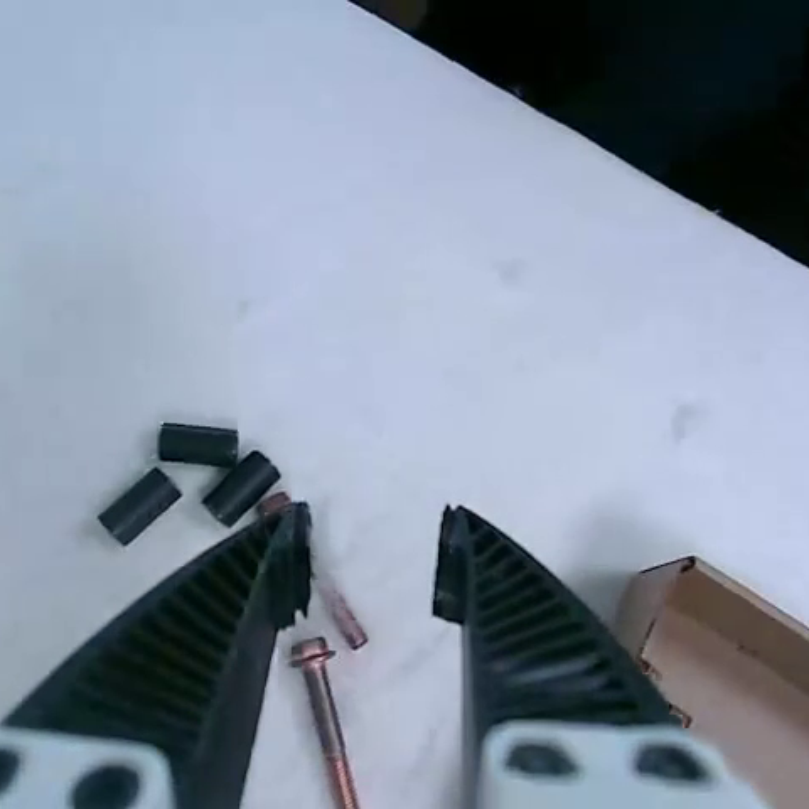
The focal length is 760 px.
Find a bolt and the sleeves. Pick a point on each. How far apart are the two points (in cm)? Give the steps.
Bolt: at (326, 727), depth ≈ 31.2 cm
Sleeves: at (198, 444), depth ≈ 33.4 cm
Gap across the image ≈ 12.8 cm
Depth gap = 33.4 - 31.2 = 2.2 cm
Total distance = sqrt(gap across the image^2 + depth gap^2) = sqrt(12.8^2 + 2.2^2) = 13.0 cm
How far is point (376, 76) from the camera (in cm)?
41.8
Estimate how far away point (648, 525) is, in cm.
36.0
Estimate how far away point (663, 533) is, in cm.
36.0
